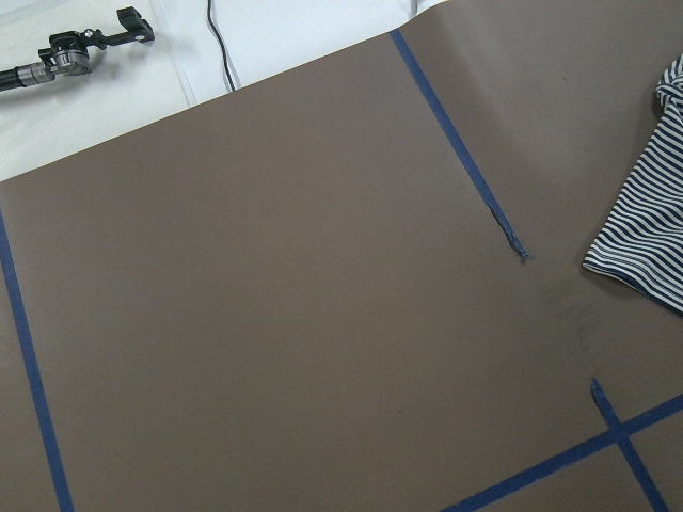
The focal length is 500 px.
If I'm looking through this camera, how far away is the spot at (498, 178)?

Maybe 433 mm.

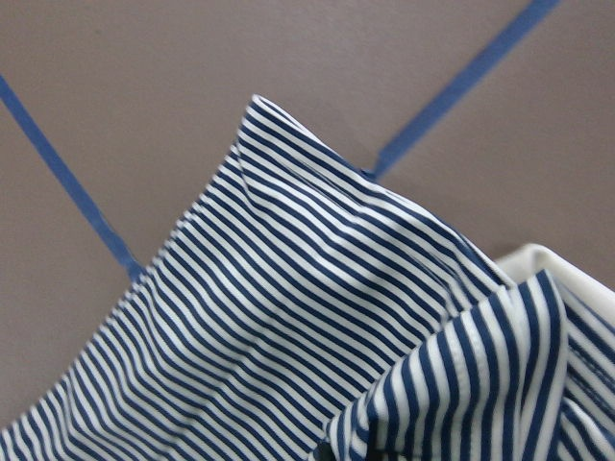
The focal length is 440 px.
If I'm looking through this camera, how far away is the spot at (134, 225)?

Maybe 263 mm.

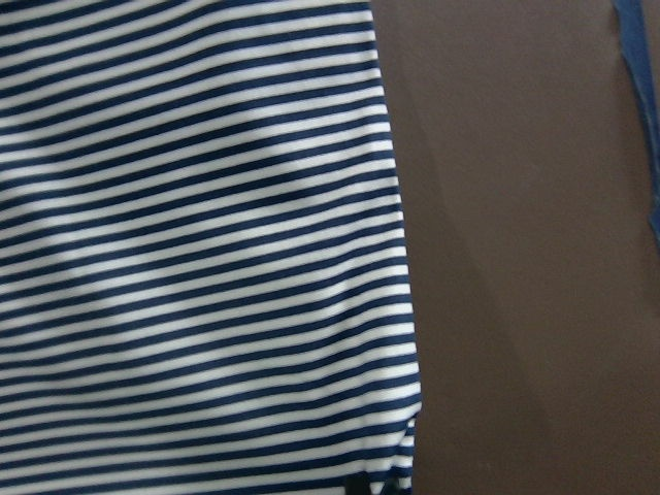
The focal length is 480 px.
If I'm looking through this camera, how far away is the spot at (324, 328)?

Maybe 182 mm.

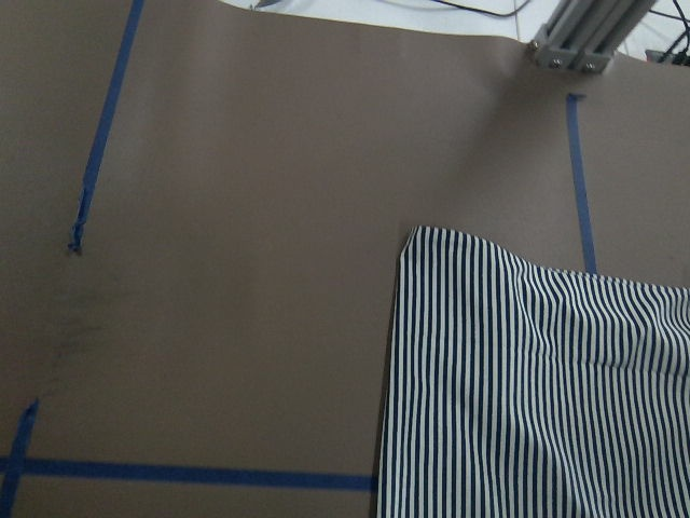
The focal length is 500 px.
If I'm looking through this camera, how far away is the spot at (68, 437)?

Maybe 321 mm.

